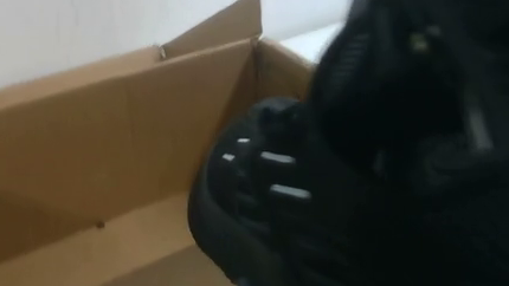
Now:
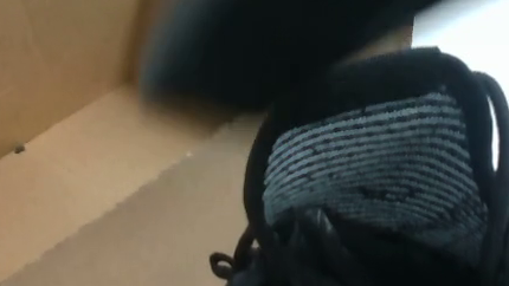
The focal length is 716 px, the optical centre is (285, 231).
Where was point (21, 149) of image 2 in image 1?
[102, 225]
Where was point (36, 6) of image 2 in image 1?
[139, 113]
